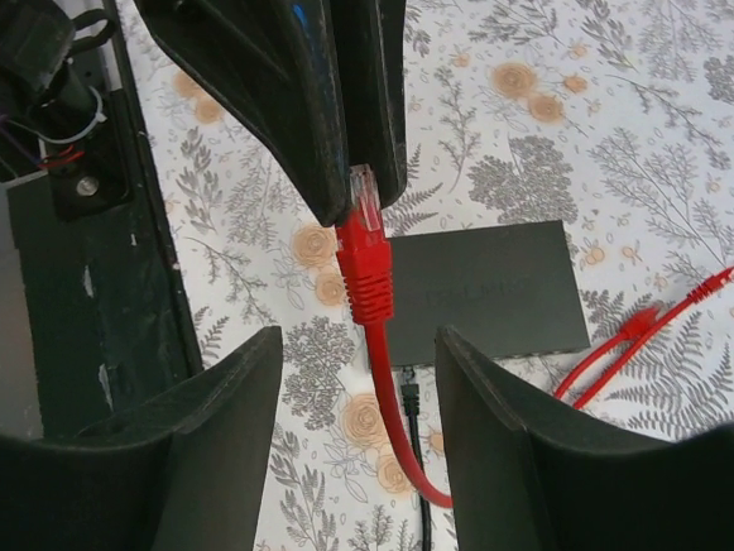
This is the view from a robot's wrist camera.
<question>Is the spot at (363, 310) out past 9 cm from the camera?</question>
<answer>Yes</answer>
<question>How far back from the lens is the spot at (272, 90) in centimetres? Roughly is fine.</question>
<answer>Approximately 12 cm</answer>
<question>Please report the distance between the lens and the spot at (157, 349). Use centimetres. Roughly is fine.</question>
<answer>Approximately 40 cm</answer>
